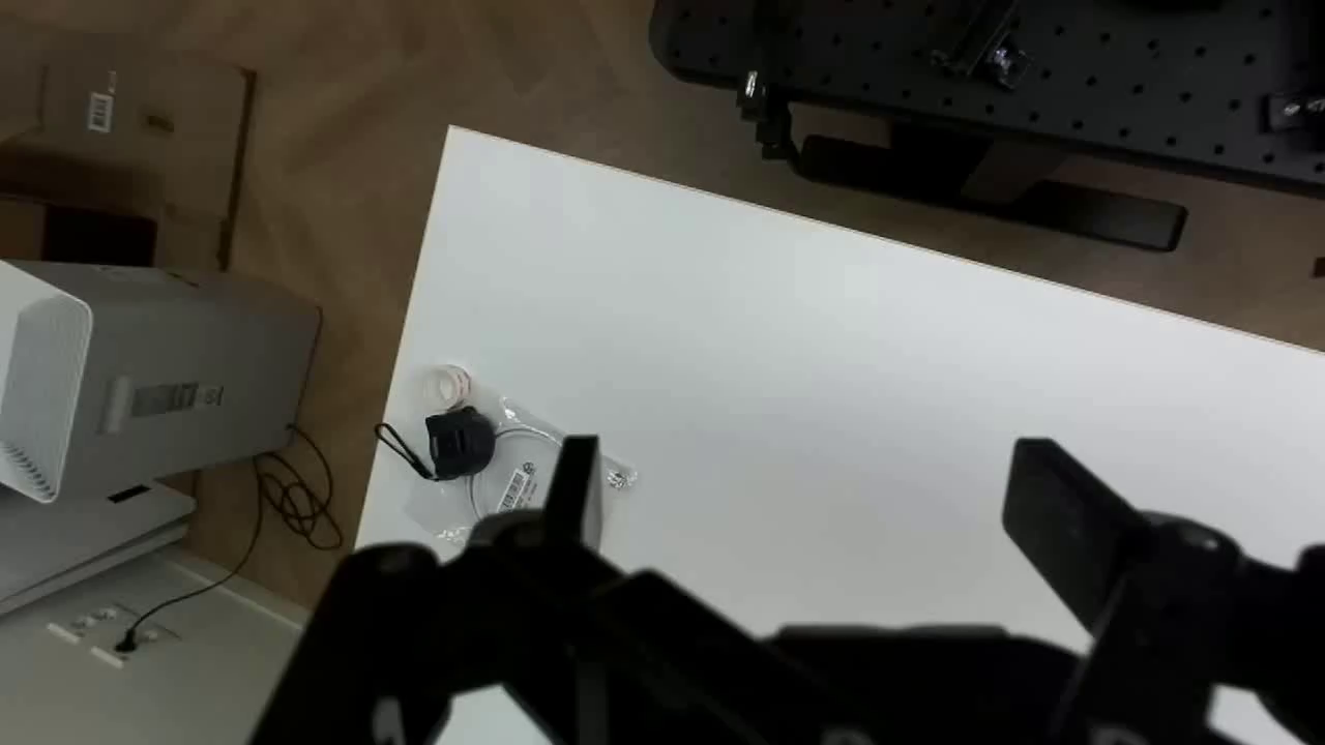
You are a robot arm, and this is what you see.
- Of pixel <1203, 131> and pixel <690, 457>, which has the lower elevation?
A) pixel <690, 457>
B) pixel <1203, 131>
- A) pixel <690, 457>
